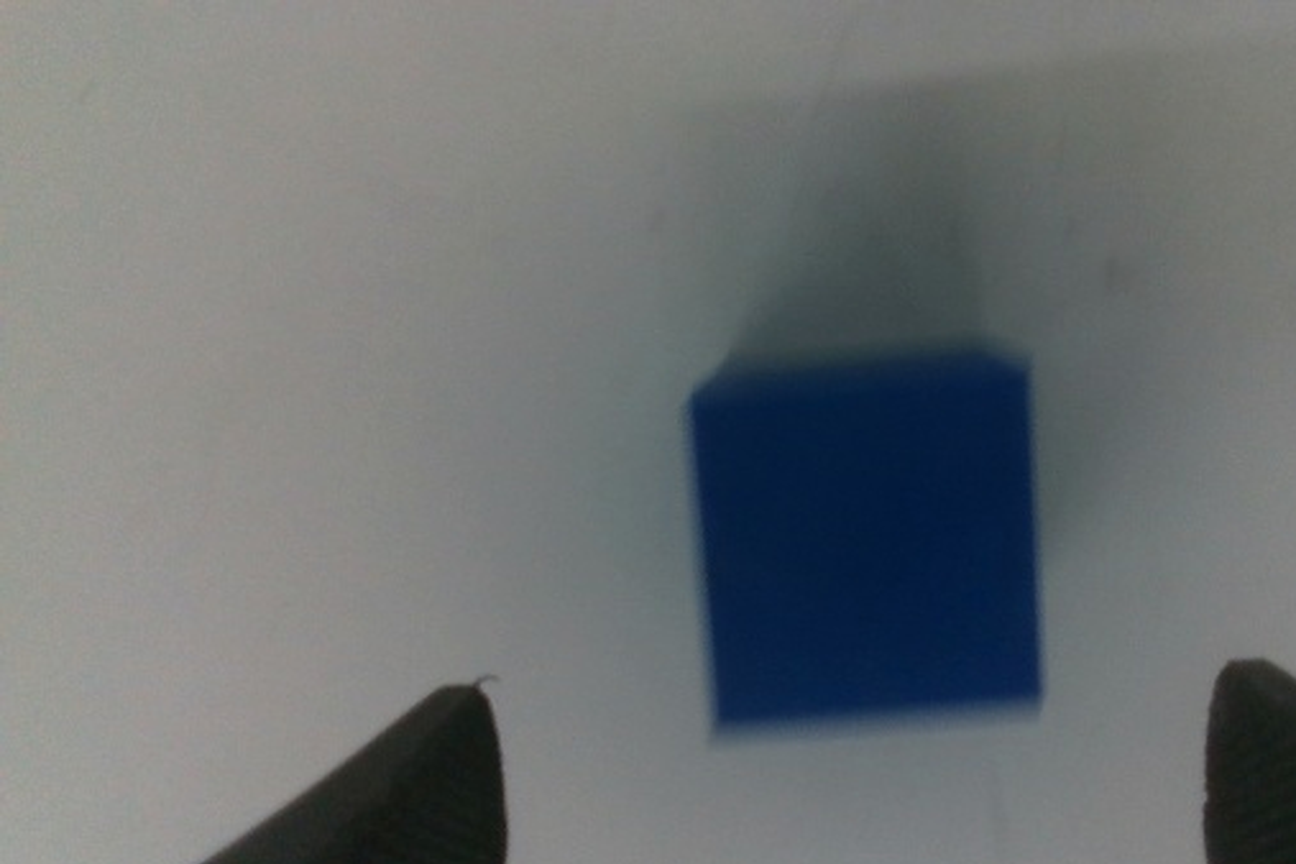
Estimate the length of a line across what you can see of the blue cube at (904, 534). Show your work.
Physical size ≈ 5.0 cm
Opposite edges: (703, 550), (1034, 524)
Size in pixels = sqrt((1034 - 703)^2 + (550 - 524)^2) = 332 px
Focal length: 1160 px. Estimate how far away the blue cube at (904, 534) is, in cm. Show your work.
Depth = focal length * physical size / size in pixels = 1160 * 5.0 / 332 = 17.5 cm
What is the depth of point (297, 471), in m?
0.218
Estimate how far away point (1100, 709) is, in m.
0.224
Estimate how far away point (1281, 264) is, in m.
0.207
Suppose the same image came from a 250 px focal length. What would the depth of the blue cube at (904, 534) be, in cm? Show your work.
Depth = focal length * physical size / size in pixels = 250 * 5.0 / 332 = 3.8 cm
